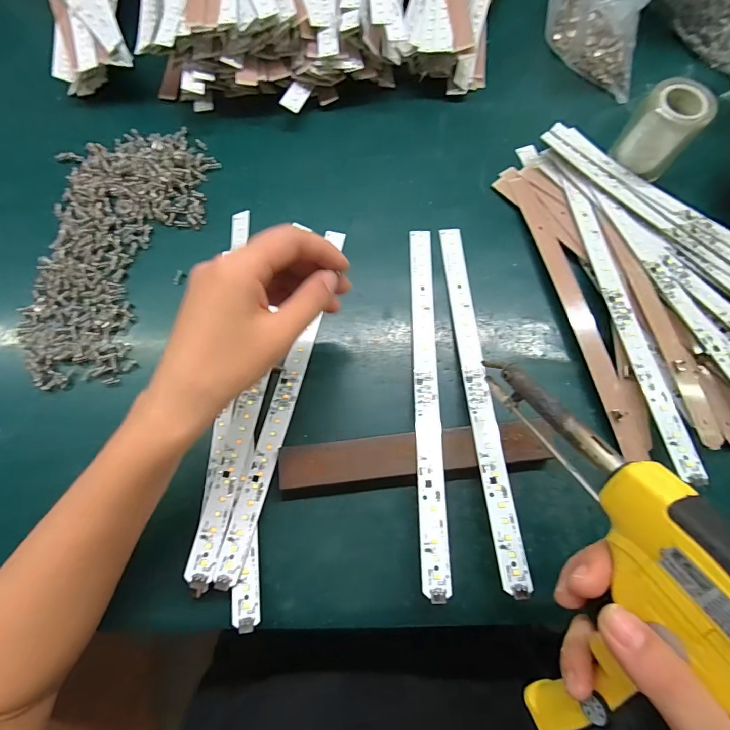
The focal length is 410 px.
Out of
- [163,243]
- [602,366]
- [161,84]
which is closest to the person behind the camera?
[602,366]

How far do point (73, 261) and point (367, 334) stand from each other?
0.259 m

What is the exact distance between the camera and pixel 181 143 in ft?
1.272

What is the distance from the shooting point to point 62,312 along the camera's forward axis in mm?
336

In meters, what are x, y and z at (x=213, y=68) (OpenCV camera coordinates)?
(-0.139, -0.273, 0.375)

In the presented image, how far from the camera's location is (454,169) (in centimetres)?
38.3

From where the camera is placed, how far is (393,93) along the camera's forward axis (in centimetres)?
41.4

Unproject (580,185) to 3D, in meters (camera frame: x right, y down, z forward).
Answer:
(0.194, -0.161, 0.367)

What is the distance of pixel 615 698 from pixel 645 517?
86 millimetres

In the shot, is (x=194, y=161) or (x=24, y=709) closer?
(x=24, y=709)

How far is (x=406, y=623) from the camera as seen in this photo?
0.885ft

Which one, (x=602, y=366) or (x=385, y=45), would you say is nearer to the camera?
(x=602, y=366)

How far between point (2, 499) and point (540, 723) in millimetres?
389

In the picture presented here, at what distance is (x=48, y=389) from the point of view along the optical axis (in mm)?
319

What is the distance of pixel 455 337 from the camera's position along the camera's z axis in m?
0.331

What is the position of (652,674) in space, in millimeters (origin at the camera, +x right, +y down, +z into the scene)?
(108, 117, 154)

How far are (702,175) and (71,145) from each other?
606mm

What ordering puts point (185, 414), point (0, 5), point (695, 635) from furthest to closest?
point (0, 5) → point (185, 414) → point (695, 635)

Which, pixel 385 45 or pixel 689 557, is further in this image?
pixel 385 45

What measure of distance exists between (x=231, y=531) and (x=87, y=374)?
17.2 centimetres

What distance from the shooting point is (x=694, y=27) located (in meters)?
0.430

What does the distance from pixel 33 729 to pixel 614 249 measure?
505 millimetres

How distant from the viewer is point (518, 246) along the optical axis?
0.361 meters
